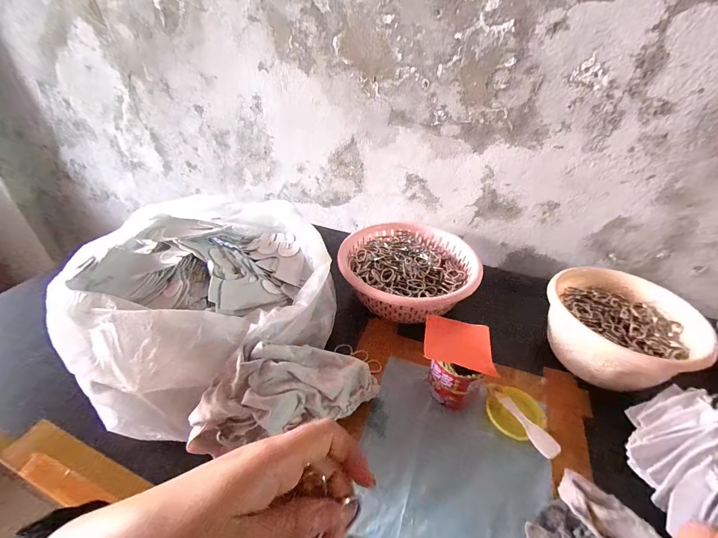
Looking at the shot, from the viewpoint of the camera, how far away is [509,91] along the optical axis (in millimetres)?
496

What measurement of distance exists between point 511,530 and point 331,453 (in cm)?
24.4

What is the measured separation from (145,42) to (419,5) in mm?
553

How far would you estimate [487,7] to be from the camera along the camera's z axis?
45.4 centimetres

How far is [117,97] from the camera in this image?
2.414ft

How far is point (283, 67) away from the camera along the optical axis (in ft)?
1.965

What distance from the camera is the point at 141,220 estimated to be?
1.574 ft

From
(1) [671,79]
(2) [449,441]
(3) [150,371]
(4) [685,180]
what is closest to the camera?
(3) [150,371]

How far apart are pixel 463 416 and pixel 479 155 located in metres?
0.412

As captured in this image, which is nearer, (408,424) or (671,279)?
(408,424)

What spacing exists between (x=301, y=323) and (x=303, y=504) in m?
0.265

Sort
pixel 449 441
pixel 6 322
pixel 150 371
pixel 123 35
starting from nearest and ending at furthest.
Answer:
pixel 150 371 < pixel 449 441 < pixel 6 322 < pixel 123 35

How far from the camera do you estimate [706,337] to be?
15.78 inches

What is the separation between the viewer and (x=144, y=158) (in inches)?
32.83

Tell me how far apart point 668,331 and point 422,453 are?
36.7 centimetres

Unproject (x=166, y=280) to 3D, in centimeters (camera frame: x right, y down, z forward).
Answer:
(-24.6, 1.5, 42.1)

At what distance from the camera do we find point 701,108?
0.426 meters

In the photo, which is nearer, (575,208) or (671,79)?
(671,79)

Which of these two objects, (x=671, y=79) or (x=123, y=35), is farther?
(x=123, y=35)

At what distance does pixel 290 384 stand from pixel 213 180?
629 mm

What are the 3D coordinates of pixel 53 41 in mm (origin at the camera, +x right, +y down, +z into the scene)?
(-653, -487, 705)

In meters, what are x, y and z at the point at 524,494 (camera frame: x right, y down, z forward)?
(0.169, 0.231, 0.336)

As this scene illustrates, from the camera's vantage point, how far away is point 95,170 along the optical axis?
905 millimetres
